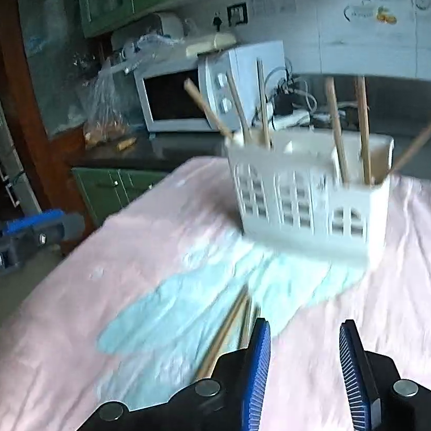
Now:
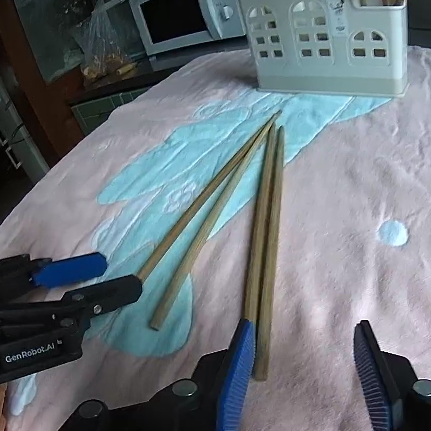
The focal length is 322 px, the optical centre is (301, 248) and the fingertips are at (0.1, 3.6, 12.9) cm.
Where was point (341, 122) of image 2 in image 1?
[312, 305]
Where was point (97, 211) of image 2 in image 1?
[98, 358]
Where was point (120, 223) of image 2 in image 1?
[119, 380]
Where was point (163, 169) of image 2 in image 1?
[154, 328]
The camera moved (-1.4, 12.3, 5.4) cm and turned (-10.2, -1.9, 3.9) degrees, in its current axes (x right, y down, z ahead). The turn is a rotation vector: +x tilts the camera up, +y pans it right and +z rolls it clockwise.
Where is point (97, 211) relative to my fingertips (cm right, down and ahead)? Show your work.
In image 1: (98, 358)
Lens distortion: too large to triangulate
Depth by eye ≈ 27.2 cm
Right of the camera ≈ -20.2 cm
Down from the camera ≈ -3.7 cm
From the fingertips = (right, down, depth) − fingertips = (-20.2, -3.7, 27.2) − (0.1, 3.6, 12.9) = (-20.3, -7.3, 14.3) cm
Is that point where the fingertips would close? no
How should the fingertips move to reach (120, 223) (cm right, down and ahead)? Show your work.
In image 1: (119, 380)
Lens distortion: too large to triangulate
Depth by eye ≈ 25.4 cm
Right of the camera ≈ -16.2 cm
Down from the camera ≈ -2.2 cm
From the fingertips = (right, down, depth) − fingertips = (-16.2, -2.2, 25.4) − (0.1, 3.6, 12.9) = (-16.3, -5.8, 12.5) cm
Is that point where the fingertips would close? no
